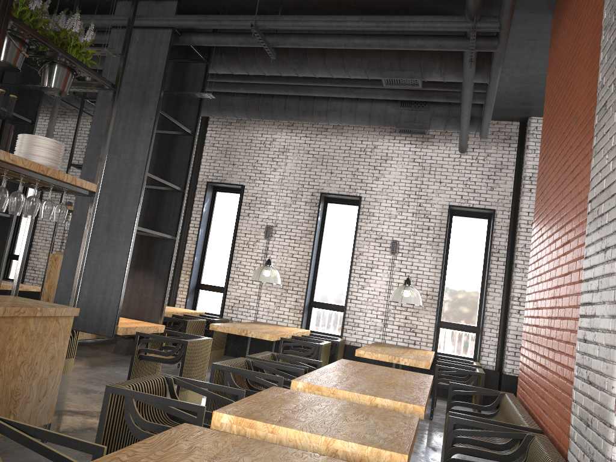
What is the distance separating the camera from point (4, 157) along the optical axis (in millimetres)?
3439

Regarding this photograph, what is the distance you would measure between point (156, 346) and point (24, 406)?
191 inches

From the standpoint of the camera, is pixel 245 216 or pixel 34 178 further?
pixel 245 216

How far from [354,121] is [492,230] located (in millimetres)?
3096

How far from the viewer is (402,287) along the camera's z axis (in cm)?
808

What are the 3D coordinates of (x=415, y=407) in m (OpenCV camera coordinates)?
(0.76, 1.34, 3.80)

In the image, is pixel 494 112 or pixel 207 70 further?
pixel 494 112

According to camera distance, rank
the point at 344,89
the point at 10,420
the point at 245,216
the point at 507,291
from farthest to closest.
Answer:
the point at 245,216 > the point at 507,291 > the point at 344,89 > the point at 10,420

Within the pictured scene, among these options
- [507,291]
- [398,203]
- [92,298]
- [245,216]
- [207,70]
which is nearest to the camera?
[92,298]

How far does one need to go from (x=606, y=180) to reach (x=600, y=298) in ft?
2.14

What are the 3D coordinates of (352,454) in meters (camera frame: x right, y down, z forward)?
(0.21, 1.12, 2.54)

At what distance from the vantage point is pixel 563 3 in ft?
17.8

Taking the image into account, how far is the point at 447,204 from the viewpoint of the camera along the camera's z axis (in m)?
9.68

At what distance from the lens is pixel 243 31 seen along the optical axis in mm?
7219

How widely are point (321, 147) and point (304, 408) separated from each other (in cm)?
777

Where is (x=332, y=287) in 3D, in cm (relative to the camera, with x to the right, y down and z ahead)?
(47, 129, 1028)

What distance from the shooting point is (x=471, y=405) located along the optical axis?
5477mm

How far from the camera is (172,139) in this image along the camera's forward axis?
23.4 feet

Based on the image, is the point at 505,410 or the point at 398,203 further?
the point at 398,203

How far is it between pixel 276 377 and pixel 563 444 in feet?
6.95

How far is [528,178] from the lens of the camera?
9.12 m

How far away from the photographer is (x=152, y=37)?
629 cm

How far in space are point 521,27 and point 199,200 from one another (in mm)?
6866
